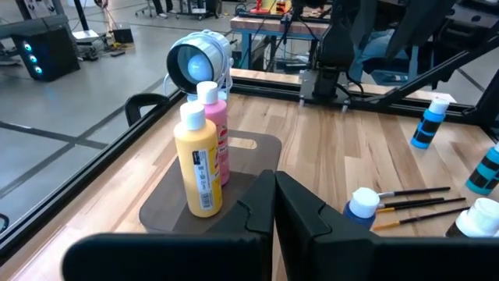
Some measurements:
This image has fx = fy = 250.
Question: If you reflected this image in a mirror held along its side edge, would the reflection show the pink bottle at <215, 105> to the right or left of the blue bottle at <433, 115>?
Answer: Right

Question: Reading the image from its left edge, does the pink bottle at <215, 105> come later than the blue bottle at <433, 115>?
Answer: No

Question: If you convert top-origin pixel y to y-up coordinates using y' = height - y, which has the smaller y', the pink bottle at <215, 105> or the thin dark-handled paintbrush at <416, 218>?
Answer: The thin dark-handled paintbrush

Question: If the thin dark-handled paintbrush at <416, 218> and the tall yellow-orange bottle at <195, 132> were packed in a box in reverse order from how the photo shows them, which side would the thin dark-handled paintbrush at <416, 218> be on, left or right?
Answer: Left

